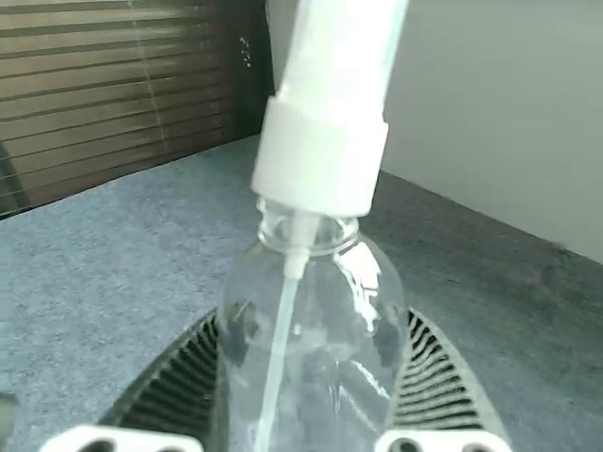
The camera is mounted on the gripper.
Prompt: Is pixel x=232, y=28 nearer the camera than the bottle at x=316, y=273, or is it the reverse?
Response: The nearer one is the bottle at x=316, y=273.

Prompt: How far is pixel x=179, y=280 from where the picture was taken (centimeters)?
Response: 40.1 centimeters, roughly.

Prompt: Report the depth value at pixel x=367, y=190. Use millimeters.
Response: That's 87 millimeters.

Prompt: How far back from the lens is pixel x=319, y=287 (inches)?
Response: Close to 3.6 inches.

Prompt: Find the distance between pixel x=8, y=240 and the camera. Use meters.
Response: It's 0.466 meters away.

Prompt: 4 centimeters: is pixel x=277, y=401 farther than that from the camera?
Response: yes

